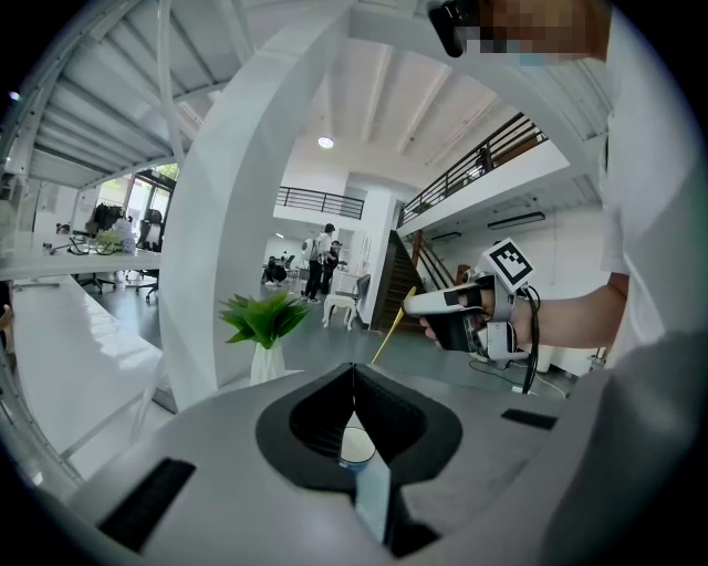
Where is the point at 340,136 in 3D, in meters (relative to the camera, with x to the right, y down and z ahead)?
(-0.505, -5.145, 4.753)

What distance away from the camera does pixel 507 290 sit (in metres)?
0.165

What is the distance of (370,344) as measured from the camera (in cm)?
194.8

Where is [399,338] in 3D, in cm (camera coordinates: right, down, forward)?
(64.9, 80.5, 228.5)

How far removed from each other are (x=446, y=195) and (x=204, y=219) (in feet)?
14.021

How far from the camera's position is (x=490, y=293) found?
0.183 metres

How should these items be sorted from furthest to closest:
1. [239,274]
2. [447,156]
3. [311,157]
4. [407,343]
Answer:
[311,157], [447,156], [407,343], [239,274]

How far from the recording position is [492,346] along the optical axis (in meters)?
0.169

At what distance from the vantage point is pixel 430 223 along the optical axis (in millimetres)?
3679

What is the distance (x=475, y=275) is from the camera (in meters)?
0.213

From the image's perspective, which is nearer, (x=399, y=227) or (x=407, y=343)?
(x=407, y=343)

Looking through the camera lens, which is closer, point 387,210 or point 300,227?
point 387,210

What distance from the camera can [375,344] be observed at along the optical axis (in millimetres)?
1974

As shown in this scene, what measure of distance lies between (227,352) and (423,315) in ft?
1.639

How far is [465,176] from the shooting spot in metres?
2.876

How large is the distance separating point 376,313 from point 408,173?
5.396m

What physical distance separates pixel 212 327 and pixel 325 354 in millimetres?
1371
